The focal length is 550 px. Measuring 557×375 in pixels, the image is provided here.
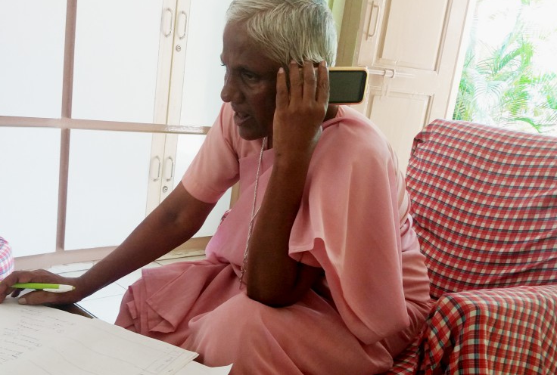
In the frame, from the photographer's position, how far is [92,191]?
2457 mm

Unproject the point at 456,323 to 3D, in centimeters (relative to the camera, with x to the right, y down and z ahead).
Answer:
(28, 21, 87)

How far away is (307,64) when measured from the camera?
90cm

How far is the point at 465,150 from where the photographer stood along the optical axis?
4.64 ft

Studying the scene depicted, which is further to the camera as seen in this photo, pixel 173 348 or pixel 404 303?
pixel 404 303

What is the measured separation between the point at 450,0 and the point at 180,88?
4.87ft

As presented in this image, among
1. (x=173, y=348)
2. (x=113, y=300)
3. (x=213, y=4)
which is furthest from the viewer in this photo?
(x=213, y=4)

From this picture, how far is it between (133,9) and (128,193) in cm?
83

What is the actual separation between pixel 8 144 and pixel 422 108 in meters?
2.09

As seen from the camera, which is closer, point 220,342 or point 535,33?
point 220,342

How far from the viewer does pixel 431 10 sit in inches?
114

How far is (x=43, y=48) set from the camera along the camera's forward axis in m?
2.18

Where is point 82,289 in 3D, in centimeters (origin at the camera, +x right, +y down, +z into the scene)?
(-35, 18, 96)

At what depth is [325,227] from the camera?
2.84 ft

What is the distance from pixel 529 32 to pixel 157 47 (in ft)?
12.8

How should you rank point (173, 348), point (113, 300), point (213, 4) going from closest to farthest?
point (173, 348)
point (113, 300)
point (213, 4)

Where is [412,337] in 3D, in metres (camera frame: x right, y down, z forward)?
(0.27, 0.30, 1.10)

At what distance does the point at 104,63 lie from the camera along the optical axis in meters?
2.36

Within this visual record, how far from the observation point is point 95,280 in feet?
3.30

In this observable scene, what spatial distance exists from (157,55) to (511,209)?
1.76m

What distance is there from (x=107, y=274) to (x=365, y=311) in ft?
1.65

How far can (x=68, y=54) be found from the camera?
2.29 m

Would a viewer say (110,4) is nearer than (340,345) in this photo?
No
